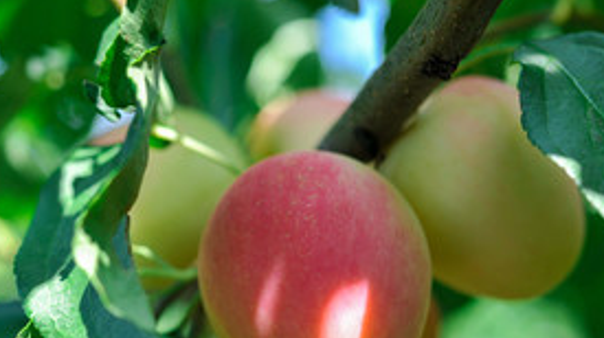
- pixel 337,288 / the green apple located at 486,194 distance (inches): 2
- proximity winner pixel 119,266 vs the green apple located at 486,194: pixel 119,266
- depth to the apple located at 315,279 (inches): 13
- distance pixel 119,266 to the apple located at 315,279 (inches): 2
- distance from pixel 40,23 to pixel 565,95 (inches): 8
